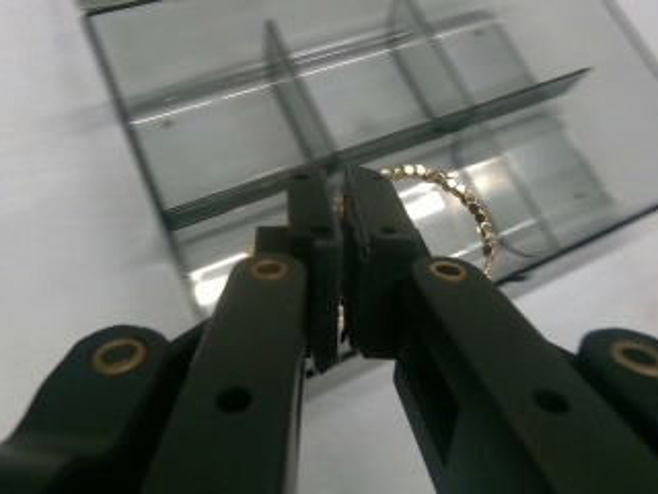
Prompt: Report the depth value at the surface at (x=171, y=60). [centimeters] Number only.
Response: 17.5

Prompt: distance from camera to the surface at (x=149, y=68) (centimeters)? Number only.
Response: 17.1

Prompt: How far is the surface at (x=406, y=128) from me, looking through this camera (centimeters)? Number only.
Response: 18.6

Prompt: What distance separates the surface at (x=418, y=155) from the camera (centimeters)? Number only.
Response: 18.6

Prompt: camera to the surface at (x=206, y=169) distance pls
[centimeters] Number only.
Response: 16.5

